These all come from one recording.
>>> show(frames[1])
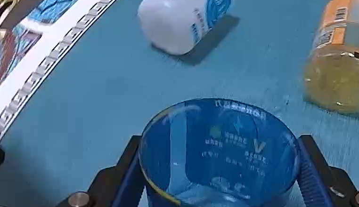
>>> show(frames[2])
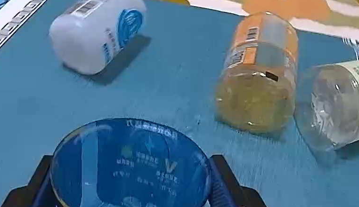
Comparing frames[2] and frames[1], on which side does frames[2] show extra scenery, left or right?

Right

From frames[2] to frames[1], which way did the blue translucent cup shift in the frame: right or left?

Right

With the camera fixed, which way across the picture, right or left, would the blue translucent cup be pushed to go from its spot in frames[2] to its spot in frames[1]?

Right

